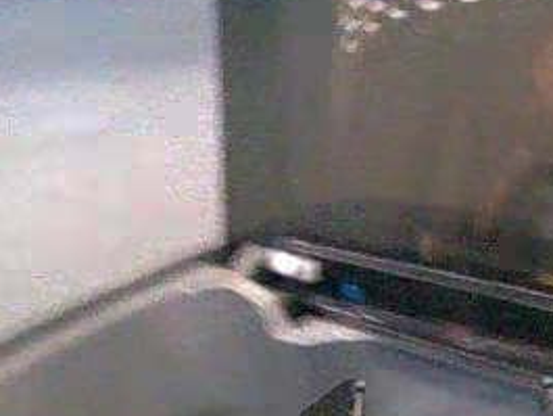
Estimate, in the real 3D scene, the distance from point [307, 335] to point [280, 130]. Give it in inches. 4.0 in
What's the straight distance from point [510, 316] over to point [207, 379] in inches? 6.1 in
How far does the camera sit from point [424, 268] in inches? 14.5 in
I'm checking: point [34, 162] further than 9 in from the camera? Yes
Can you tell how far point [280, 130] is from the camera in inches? 16.5 in
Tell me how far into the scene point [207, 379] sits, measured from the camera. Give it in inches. 16.1 in
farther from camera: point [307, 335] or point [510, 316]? Point [307, 335]
